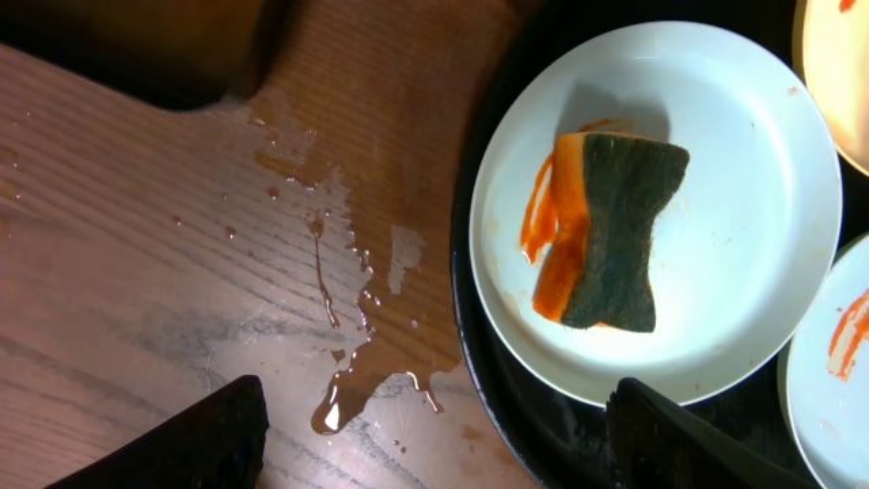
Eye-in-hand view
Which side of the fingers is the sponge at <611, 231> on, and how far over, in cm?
right 7

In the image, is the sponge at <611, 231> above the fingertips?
yes

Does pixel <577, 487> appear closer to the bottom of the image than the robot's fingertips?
yes

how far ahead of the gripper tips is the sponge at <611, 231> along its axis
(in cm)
10

